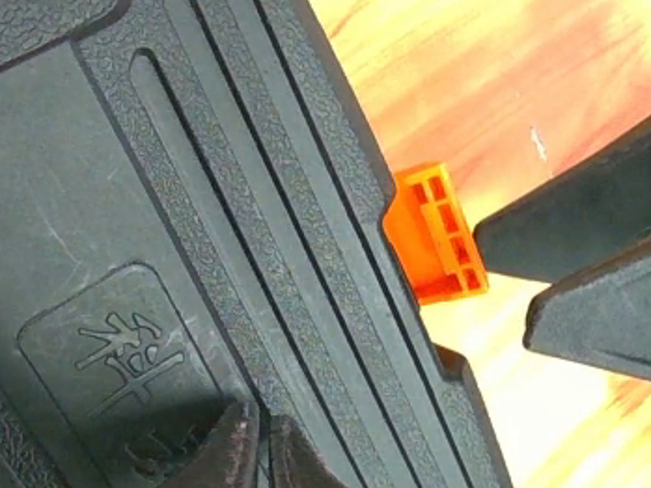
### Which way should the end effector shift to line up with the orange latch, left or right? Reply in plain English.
Right.

